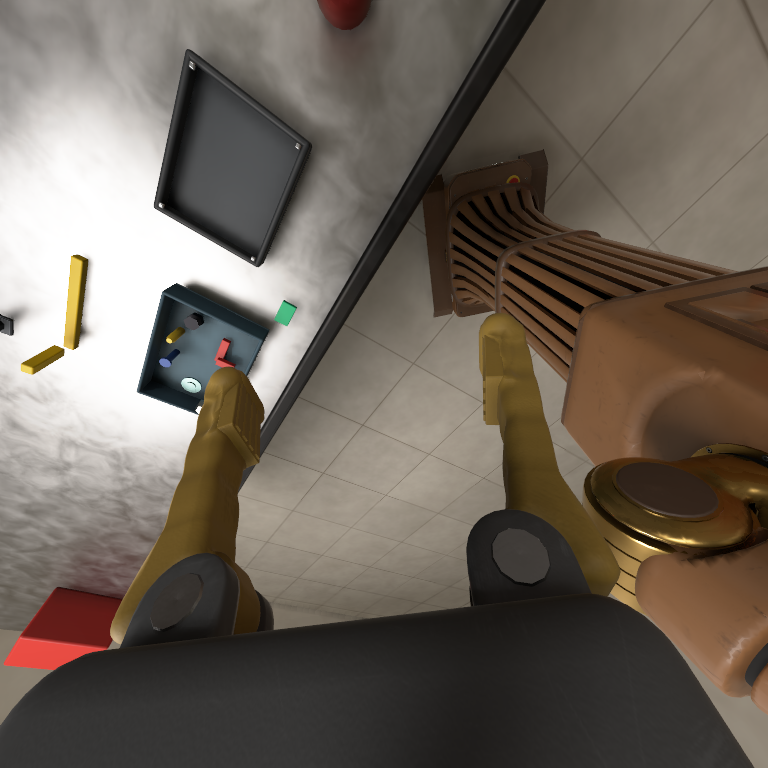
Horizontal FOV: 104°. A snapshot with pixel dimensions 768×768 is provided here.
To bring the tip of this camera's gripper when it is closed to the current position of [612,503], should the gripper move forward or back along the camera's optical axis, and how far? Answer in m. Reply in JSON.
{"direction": "forward", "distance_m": 0.107}

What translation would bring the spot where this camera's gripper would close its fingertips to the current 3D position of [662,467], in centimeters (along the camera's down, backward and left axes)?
(7.9, -12.1, -24.8)

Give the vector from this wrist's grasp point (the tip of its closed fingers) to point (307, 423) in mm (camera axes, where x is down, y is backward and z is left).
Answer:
(258, -1756, 476)

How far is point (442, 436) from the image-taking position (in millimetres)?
2029

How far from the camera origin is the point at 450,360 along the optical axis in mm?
1680

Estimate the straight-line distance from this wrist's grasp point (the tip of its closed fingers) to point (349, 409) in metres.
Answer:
1.730

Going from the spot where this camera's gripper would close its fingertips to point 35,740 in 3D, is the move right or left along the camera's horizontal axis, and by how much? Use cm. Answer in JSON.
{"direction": "left", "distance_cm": 3.2}

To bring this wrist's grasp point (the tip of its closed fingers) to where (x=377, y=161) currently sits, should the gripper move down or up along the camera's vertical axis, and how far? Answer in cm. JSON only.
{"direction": "up", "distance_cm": 26.4}

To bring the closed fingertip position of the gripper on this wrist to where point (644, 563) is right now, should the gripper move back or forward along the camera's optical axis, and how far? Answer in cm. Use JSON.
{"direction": "forward", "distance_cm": 8.5}

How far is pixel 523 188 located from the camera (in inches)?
40.53

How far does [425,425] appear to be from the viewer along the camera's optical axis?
77.18 inches

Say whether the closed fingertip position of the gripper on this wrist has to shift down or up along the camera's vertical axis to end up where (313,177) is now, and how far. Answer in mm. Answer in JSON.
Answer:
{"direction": "up", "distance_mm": 248}

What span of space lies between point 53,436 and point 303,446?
1463 mm

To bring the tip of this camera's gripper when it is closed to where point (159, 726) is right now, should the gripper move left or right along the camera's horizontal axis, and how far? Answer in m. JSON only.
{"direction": "left", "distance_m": 0.017}

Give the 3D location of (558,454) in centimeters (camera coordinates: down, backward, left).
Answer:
(52.2, -220.9, -129.1)

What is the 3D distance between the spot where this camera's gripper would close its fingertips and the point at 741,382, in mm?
333

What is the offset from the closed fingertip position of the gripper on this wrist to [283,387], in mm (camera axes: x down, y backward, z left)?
(14, -413, 176)

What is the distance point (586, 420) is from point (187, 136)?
2.091ft

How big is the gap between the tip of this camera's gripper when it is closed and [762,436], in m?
0.332

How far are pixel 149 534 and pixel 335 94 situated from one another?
103.4cm
